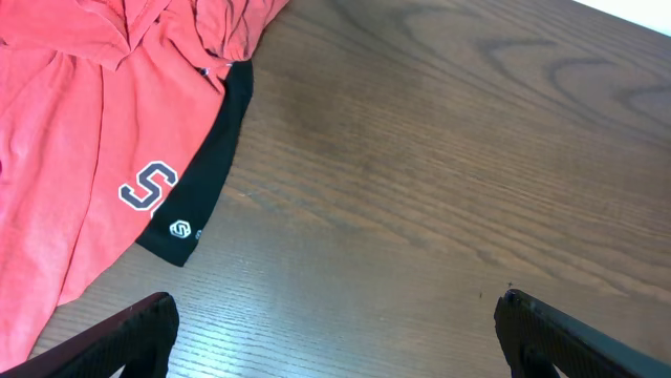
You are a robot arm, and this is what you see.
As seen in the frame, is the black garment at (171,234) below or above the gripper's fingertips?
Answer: above
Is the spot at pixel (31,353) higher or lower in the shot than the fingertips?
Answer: lower
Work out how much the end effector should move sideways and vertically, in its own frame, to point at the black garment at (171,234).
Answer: left by 15.9cm, then down by 10.9cm
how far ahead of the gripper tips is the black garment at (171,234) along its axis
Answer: ~20.1cm
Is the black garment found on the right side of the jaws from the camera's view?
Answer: nope
